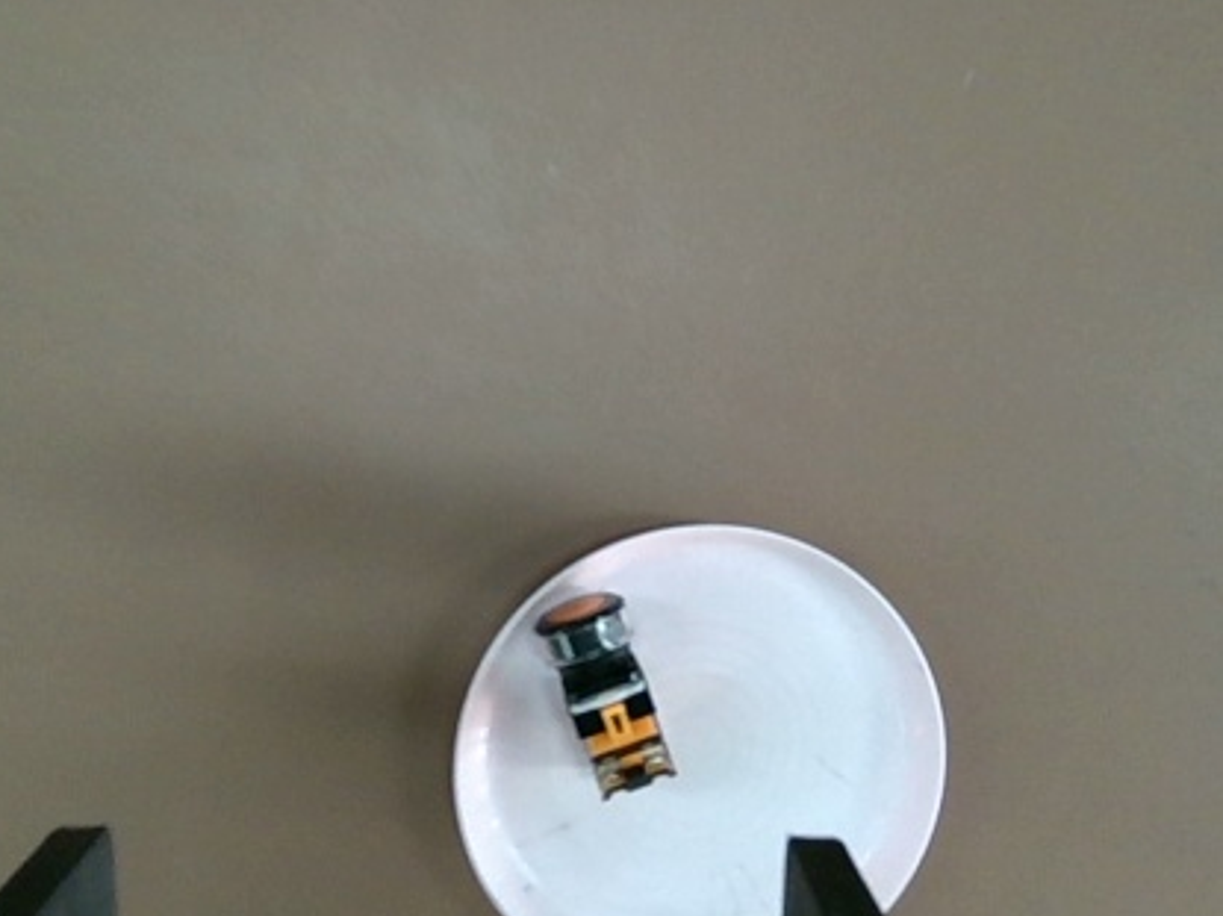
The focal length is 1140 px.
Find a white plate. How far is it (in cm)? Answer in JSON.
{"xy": [794, 681], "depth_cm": 43.9}
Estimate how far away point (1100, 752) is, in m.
0.456
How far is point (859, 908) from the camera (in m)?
0.128
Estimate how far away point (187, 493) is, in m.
0.422
